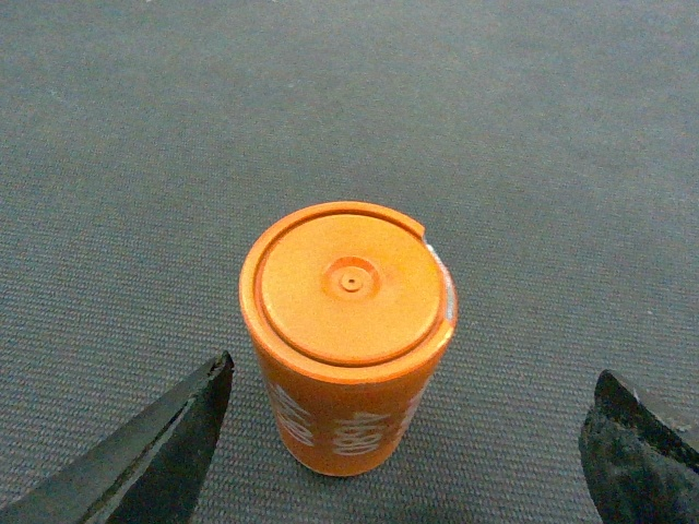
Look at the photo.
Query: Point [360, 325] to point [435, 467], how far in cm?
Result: 8.6
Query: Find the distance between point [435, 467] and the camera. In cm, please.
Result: 14.4
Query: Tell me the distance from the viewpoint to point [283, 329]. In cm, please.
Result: 8.2
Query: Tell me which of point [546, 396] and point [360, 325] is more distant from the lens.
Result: point [546, 396]
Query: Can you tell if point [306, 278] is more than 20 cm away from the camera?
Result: No.
